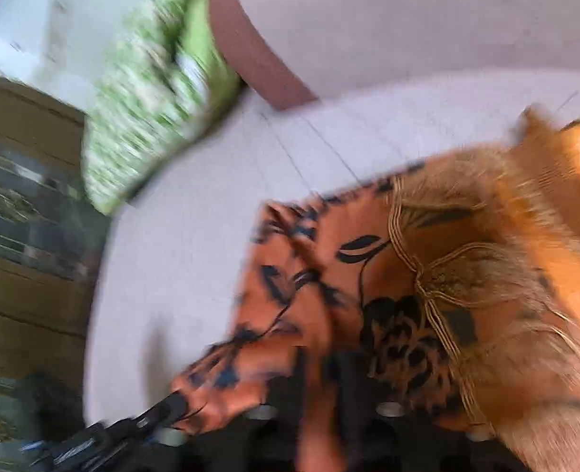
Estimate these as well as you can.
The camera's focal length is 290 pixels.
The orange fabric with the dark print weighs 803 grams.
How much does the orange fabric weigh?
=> It weighs 803 grams.
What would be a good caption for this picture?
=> A robot gripper reaches toward a rumpled, decorated fabric lying on a pale surface.
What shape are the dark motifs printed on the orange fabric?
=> They are shaped like flowers and leaves.
Distance between point x=157, y=105 and the point @ x=178, y=262 please
=> 6.7 inches.
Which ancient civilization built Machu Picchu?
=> Machu Picchu was built by the Inca.
farther from camera: point x=117, y=128 or point x=93, y=167?
=> Point x=93, y=167.
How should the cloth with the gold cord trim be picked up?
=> Gently, without snagging the trim.
Report the depth value at the point @ x=178, y=262.
=> 11.1 inches.
